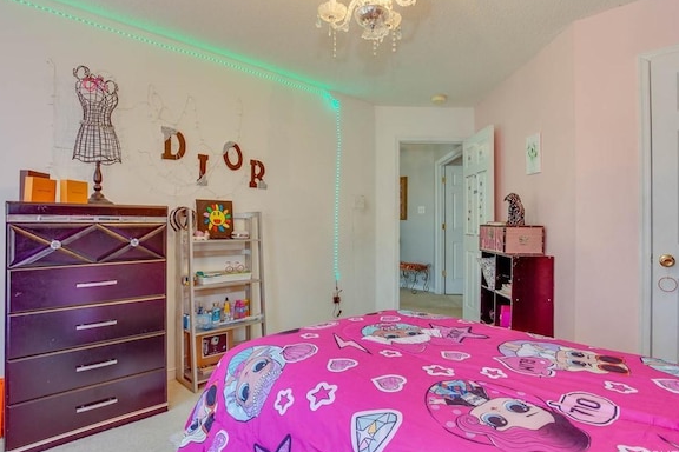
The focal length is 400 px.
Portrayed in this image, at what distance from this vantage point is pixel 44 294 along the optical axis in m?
1.89

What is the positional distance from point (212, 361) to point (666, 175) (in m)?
3.06

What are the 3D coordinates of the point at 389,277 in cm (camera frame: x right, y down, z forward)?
(54, 55, 427)

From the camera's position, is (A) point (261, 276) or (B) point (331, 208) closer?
(A) point (261, 276)

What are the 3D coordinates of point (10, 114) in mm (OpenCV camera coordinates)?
(-1784, -604, 2116)

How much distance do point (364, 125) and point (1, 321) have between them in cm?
330

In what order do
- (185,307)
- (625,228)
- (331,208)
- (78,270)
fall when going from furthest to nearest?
(331,208)
(185,307)
(625,228)
(78,270)

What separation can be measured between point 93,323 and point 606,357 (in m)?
2.30

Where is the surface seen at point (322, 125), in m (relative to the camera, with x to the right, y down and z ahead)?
(-0.16, -0.96, 3.74)

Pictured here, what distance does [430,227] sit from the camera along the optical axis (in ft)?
19.7

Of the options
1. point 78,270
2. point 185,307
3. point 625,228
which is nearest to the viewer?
point 78,270

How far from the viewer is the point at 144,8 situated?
233 cm

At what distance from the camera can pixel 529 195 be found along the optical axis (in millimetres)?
3147

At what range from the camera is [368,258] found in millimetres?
4201

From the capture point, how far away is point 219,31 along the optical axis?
8.54ft

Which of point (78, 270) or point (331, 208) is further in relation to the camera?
point (331, 208)

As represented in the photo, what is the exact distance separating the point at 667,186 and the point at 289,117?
2.69 m

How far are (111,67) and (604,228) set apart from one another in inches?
127

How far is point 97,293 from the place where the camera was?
2.05 m

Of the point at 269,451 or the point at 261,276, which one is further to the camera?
the point at 261,276

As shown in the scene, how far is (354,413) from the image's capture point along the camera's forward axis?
103 cm

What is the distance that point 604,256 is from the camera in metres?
2.44

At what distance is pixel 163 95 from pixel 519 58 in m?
2.66
